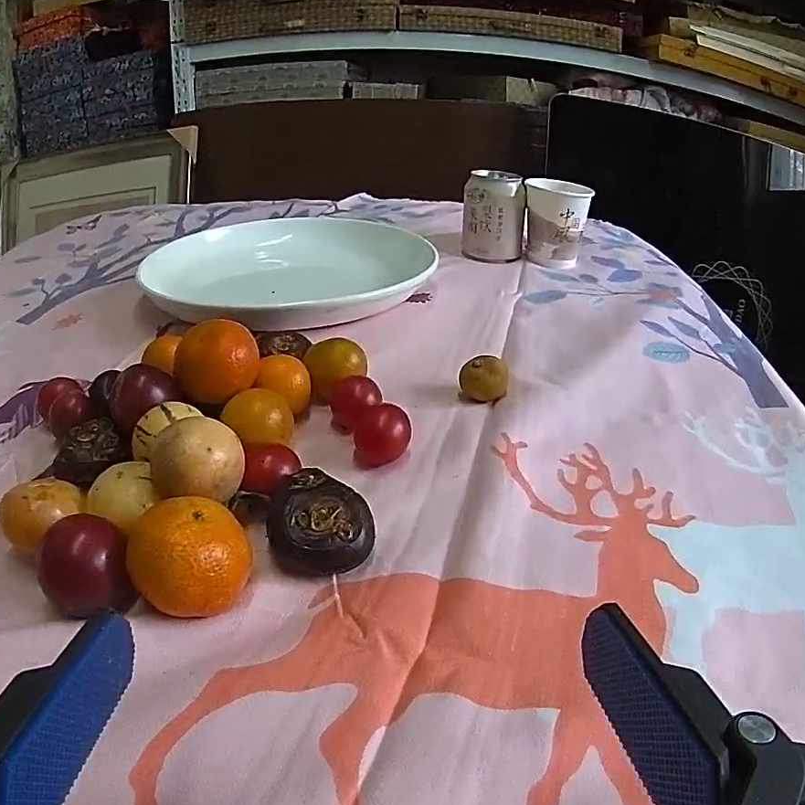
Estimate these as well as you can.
Would the dark wrinkled fruit near 318,524 need a longer hook than the paper cup to pull it in to the camera?
no
Would a depth camera at this viewpoint give the paper cup a greater depth reading than the dark wrinkled fruit near 318,524?
yes
Which way should the wrist shift in the image, right or left, to go from hovering above the paper cup to hovering above the dark wrinkled fruit near 318,524?
left
If a laser dot intended for the paper cup fell on the dark wrinkled fruit near 318,524, would the dot be off to the right or left of where it should be?
left
If this photo were flipped left to right, which half would the part of the white plate near 272,273 appear in, left or right?
right
